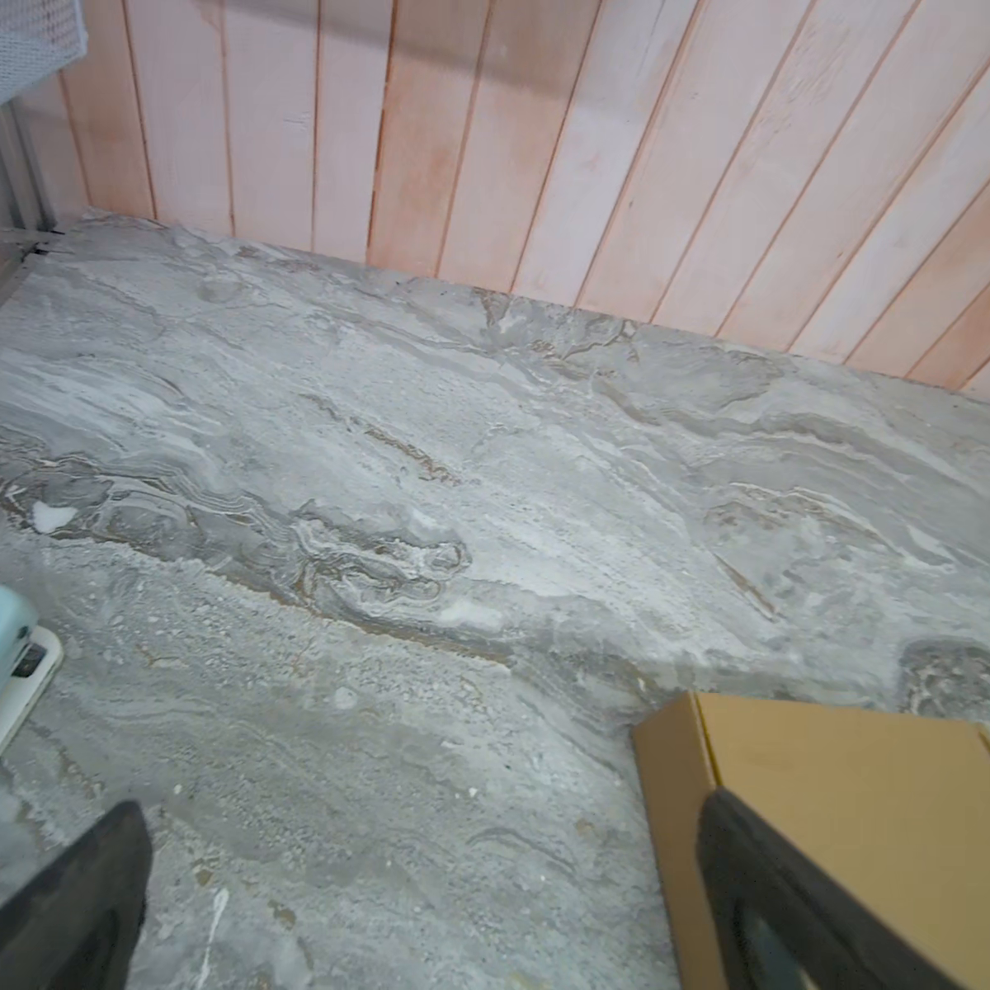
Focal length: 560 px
> What forward advance puts the fingertips level with the box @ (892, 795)?
8.8 cm
> How far must I translate sideways so my jaws align with the box?
18.9 cm right
